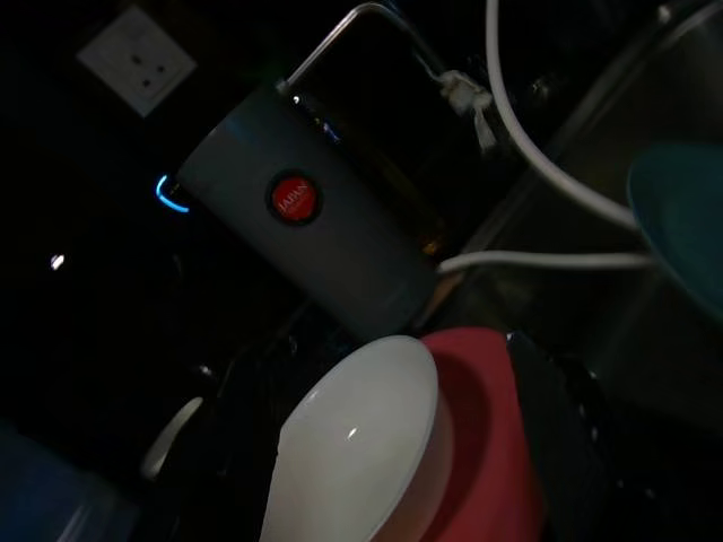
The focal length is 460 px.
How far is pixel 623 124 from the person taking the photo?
1.796 feet

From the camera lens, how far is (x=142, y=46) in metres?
0.481

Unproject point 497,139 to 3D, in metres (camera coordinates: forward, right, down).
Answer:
(0.572, 0.164, -0.161)

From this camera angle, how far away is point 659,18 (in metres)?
0.580

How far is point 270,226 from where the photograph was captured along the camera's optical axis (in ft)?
1.309

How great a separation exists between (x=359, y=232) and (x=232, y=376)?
0.342 metres

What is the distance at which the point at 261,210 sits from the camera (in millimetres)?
393

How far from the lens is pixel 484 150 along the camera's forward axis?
1.918ft

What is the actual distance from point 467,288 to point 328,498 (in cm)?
27.2

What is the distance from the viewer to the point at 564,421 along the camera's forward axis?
2.99 inches

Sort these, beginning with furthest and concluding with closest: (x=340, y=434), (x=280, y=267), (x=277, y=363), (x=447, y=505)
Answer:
(x=280, y=267) → (x=340, y=434) → (x=447, y=505) → (x=277, y=363)

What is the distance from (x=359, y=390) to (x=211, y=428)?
0.830 ft

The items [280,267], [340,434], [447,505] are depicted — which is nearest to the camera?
[447,505]

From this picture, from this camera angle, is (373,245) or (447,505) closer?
(447,505)

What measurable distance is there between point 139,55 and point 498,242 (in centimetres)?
43.1

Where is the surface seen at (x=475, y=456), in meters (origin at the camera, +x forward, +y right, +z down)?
(0.224, 0.053, 0.092)

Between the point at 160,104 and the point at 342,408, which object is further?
the point at 160,104

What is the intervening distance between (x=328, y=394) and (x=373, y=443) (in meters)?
0.053

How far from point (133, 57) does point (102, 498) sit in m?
0.422

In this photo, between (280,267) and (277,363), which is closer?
(277,363)

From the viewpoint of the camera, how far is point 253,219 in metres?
0.398

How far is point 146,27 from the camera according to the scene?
1.576ft

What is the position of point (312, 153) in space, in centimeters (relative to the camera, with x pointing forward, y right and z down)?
(40.4, -4.7, -10.2)
